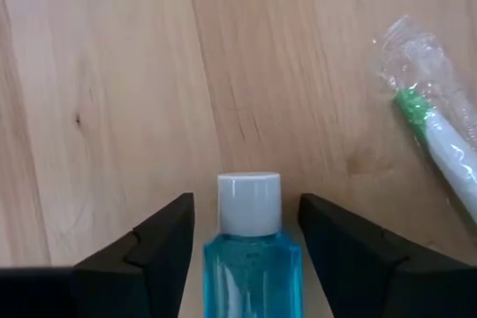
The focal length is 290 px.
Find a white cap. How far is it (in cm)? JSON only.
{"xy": [248, 190], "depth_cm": 9.1}
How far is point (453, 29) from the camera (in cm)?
9.0
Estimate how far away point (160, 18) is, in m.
0.11
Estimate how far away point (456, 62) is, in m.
0.09
